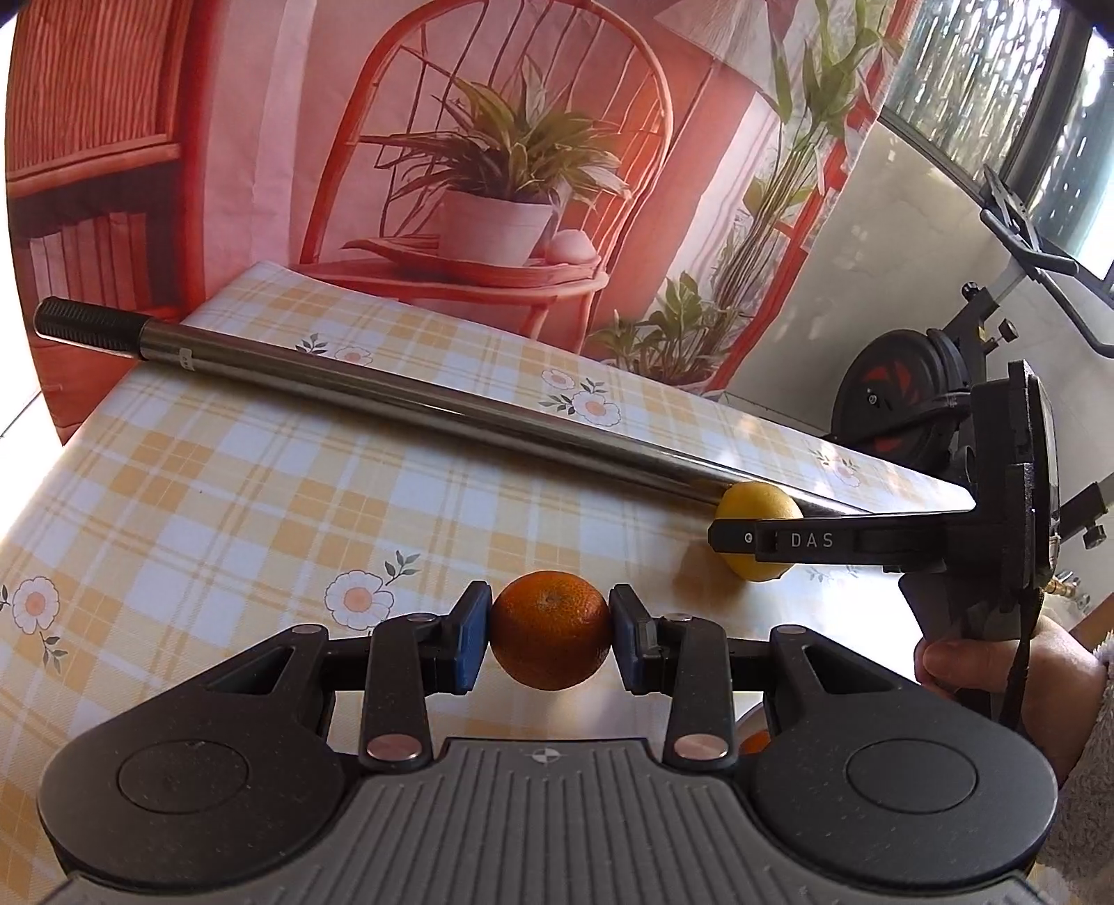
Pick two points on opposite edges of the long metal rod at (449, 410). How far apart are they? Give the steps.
Physical size ~ 2.7 cm
Endpoints: (444, 434), (455, 389)
Size in the image = sqrt((455 - 444)**2 + (434 - 389)**2) = 46 px
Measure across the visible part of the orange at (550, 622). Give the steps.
Physical size ~ 3.2 cm
Endpoints: (550, 571), (550, 690)
Size in the image = 690 - 571 = 119 px
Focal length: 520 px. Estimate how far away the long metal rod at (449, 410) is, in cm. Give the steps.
Depth = focal length * physical size / size in the image = 520 * 2.7 / 46 = 30.5 cm
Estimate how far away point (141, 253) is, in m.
0.335
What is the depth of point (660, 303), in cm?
80.7
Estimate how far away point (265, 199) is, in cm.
38.7
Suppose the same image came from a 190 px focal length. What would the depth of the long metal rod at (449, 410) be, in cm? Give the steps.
Depth = focal length * physical size / size in the image = 190 * 2.7 / 46 = 11.2 cm
